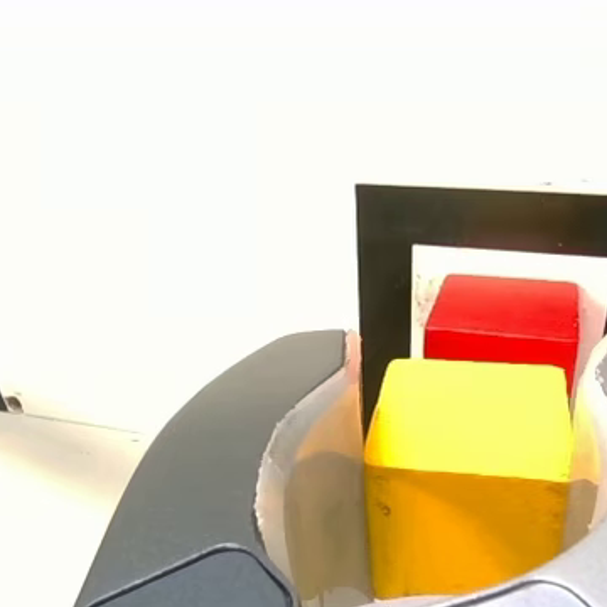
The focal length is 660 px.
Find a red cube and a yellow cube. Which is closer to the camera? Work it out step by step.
Red cube: at (511, 321), depth ≈ 17.8 cm
Yellow cube: at (440, 494), depth ≈ 11.9 cm
Compare the depths: 11.9 < 17.8
Closer to the camera: yellow cube
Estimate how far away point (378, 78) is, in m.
0.185
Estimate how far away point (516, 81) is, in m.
0.176
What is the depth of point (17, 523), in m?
0.346
